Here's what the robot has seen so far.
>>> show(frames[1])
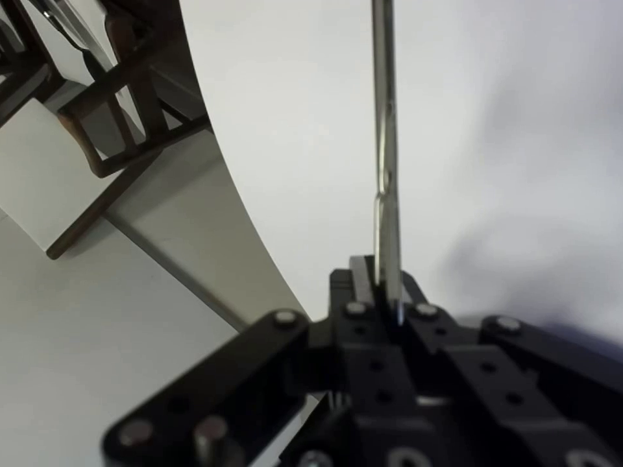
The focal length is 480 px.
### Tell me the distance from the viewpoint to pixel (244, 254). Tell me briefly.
The camera is 138 centimetres from pixel (244, 254).

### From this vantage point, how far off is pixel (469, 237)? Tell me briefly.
The depth is 29 centimetres.

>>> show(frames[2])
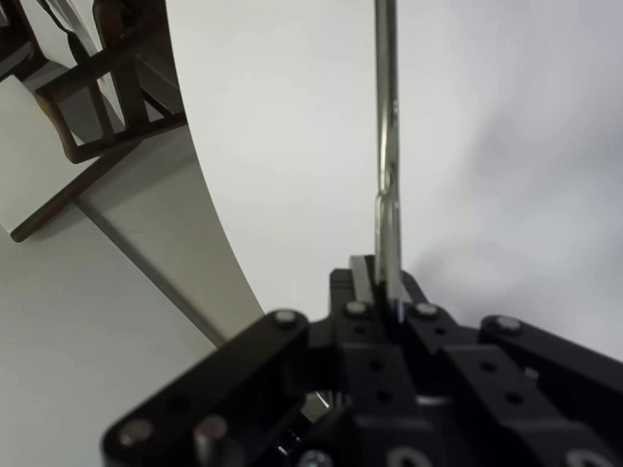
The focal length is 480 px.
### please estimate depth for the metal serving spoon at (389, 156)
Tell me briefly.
The depth is 14 centimetres.

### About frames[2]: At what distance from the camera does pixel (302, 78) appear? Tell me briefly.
It's about 27 centimetres away.

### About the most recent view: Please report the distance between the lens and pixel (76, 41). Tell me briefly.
111 centimetres, roughly.

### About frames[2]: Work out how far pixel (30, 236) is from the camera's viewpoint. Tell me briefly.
Roughly 126 centimetres.

